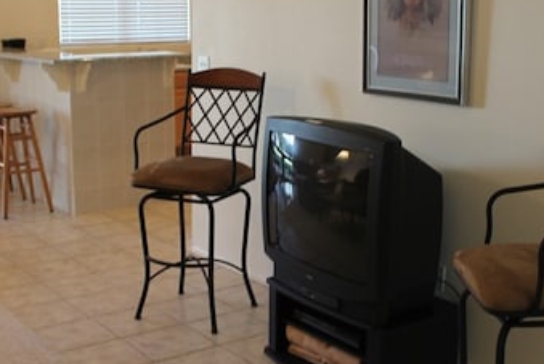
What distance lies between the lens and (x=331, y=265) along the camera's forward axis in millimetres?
3035

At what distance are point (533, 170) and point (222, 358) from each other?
4.72 feet

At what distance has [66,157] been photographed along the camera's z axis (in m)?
5.77

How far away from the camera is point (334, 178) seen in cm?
296

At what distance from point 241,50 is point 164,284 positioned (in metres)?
1.26

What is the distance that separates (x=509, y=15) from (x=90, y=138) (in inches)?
137

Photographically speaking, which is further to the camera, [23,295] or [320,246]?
[23,295]

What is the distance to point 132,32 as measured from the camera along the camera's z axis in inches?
329

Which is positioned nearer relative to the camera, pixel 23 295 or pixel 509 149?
pixel 509 149

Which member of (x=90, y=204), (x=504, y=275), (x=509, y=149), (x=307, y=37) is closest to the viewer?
(x=504, y=275)

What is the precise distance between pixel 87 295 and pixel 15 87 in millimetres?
2776

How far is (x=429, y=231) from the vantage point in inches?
119

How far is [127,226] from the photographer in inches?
215

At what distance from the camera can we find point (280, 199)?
3255mm

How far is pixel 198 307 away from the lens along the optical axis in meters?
4.01

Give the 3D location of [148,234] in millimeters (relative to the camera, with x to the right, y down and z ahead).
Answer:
(-777, 333, 5293)

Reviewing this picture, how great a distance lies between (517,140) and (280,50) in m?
1.40

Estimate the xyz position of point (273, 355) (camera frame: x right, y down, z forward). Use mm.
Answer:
(6, 701, 3418)

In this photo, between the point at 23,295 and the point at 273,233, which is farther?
the point at 23,295

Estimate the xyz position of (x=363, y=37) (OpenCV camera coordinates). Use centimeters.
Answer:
(38, -60, 353)

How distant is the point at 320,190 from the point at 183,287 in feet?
4.75

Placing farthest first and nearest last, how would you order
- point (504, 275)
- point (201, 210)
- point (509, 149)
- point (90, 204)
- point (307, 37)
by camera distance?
point (90, 204) > point (201, 210) > point (307, 37) > point (509, 149) > point (504, 275)

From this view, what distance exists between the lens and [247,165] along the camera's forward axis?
408 cm
